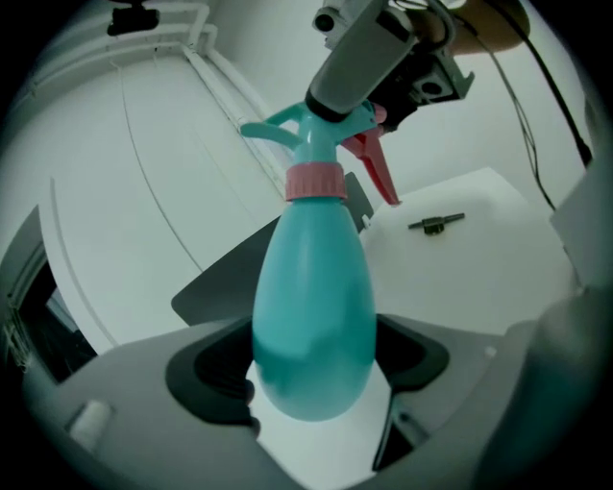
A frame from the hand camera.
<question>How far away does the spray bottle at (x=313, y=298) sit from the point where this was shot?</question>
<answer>67 millimeters</answer>
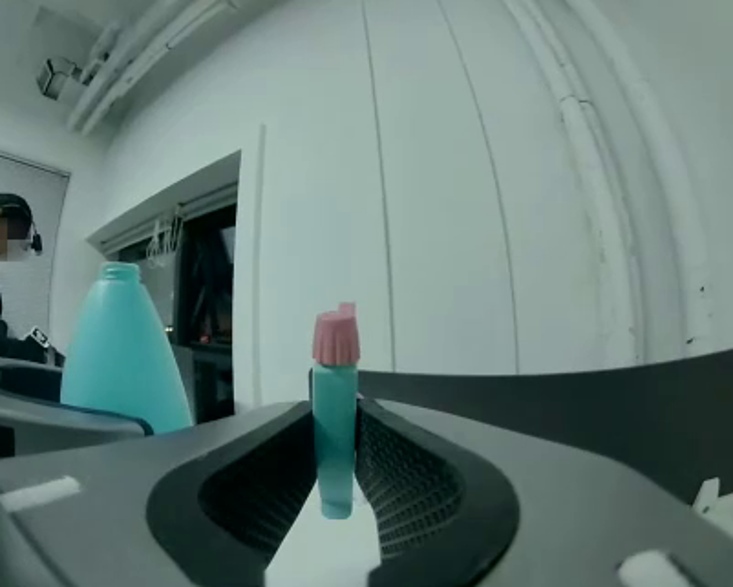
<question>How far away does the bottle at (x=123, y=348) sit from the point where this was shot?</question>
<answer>118 millimeters</answer>
